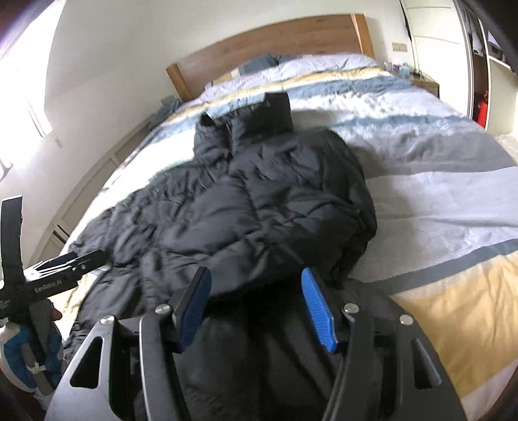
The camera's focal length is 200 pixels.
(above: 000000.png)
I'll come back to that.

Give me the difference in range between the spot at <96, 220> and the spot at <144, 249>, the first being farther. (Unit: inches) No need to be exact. 7 inches.
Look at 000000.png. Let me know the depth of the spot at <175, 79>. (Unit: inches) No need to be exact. 57 inches.
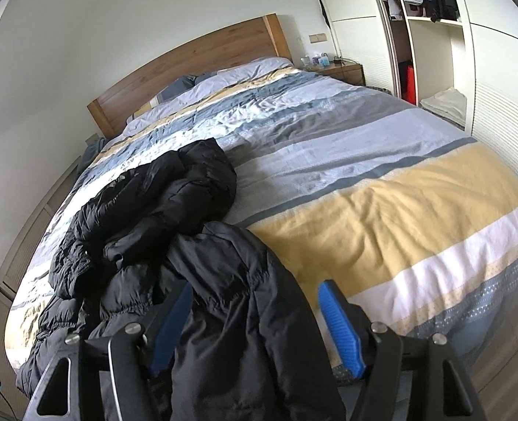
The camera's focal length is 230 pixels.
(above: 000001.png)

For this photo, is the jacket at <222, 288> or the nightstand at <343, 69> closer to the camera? The jacket.
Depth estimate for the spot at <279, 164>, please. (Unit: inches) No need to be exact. 18 inches.
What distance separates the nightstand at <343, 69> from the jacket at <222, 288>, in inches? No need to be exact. 74 inches.
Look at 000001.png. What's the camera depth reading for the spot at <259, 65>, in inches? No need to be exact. 55 inches.
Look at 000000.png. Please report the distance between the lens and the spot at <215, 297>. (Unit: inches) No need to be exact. 7 inches.
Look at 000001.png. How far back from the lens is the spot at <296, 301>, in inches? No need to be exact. 8 inches.
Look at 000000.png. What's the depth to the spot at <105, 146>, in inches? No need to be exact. 50 inches.
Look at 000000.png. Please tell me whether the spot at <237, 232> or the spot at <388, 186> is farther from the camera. The spot at <388, 186>.
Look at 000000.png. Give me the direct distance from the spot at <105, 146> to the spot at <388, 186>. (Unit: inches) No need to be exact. 75 inches.
